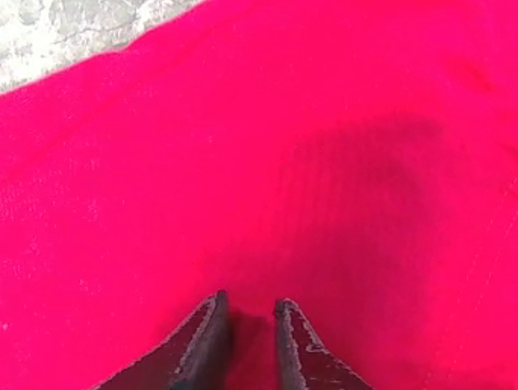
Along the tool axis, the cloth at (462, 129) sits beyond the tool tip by 5 cm.
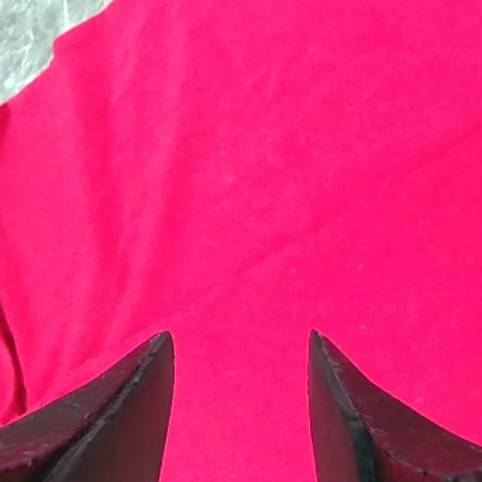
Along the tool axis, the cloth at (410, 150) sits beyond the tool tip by 12 cm.
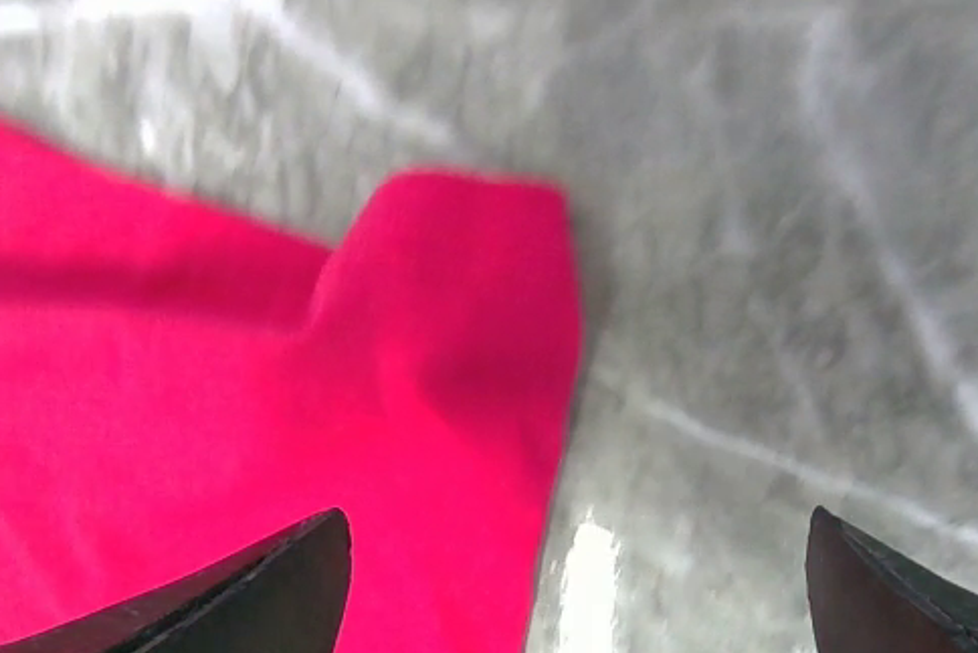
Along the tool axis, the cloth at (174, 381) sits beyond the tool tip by 6 cm.
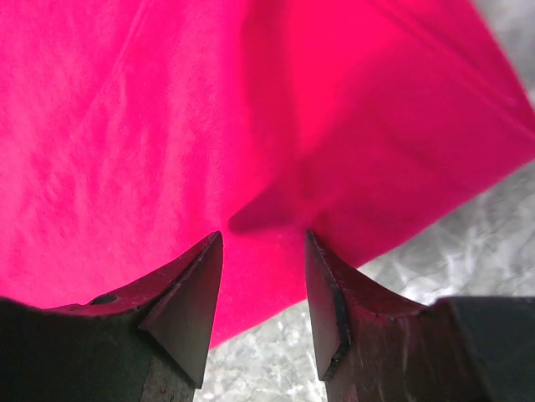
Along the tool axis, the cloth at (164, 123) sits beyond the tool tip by 4 cm.
